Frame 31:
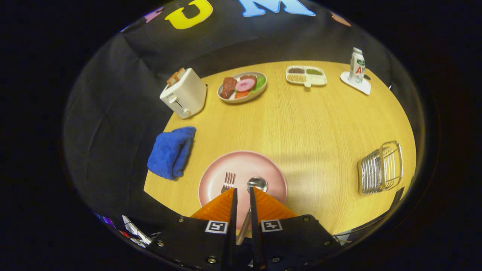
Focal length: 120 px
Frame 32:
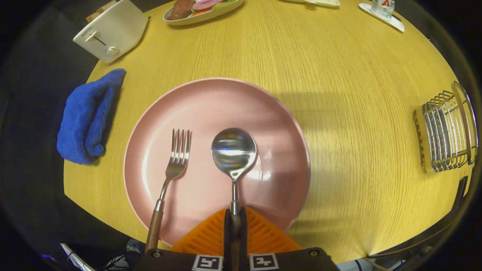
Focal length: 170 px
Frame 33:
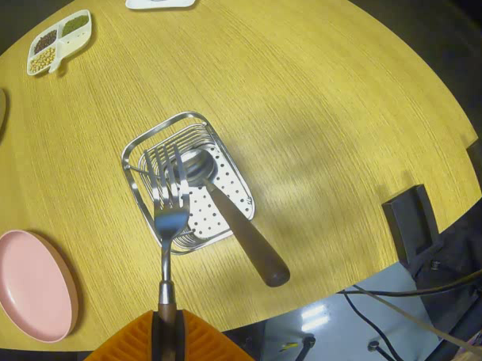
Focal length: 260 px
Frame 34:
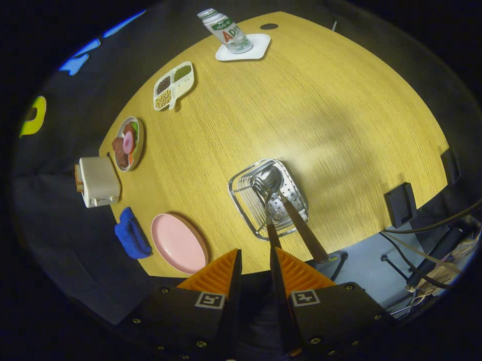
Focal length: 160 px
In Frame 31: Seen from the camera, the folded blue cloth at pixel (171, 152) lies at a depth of 30.5 centimeters.
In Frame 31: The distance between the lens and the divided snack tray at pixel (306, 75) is 37.2 centimeters.
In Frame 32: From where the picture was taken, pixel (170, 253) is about 6.0 centimeters away.
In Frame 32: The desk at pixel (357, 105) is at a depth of 15.7 centimeters.
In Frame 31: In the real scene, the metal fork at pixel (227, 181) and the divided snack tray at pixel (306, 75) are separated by 49.6 centimeters, point to point.
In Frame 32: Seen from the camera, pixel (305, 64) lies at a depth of 18.7 centimeters.
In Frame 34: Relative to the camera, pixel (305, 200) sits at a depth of 26.4 centimeters.
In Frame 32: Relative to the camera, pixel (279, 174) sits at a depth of 14.6 centimeters.
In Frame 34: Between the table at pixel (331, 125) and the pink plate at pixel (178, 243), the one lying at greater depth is the pink plate.
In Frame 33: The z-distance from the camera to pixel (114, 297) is 25.6 centimeters.
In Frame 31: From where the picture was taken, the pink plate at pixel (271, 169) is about 24.1 centimeters away.
